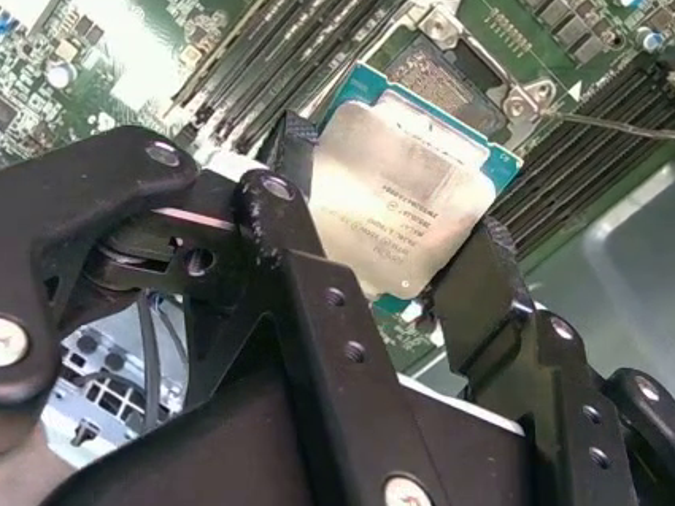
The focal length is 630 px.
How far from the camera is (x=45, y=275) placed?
0.084 m

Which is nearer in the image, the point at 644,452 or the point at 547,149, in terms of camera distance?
the point at 644,452

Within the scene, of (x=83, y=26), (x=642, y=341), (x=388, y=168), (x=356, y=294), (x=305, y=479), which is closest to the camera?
(x=305, y=479)

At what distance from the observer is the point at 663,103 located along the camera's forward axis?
0.249 m

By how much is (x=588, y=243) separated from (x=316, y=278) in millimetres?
220

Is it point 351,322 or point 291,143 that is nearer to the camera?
point 351,322

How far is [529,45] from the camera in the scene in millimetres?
243

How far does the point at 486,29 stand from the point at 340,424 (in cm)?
20.8

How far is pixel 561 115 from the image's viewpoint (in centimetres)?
23.6

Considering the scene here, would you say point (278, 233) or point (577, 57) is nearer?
point (278, 233)

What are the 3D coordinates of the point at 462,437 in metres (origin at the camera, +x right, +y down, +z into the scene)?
(0.018, 0.026, 0.089)

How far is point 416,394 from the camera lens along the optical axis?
92mm

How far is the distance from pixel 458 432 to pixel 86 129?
0.229 metres

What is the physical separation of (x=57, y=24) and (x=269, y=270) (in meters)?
0.201

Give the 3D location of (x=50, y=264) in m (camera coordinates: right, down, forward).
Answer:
(-0.038, 0.001, 0.083)

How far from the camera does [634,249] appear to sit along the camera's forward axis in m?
0.257

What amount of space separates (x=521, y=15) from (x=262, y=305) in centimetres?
19.2

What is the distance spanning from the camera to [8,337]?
6.7cm

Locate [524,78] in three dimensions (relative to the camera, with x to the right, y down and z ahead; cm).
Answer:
(7.6, -7.1, 25.0)

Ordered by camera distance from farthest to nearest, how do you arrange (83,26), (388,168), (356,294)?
(83,26)
(388,168)
(356,294)

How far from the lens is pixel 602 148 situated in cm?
26.2

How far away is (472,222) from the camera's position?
150 millimetres

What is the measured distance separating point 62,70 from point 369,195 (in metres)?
0.169
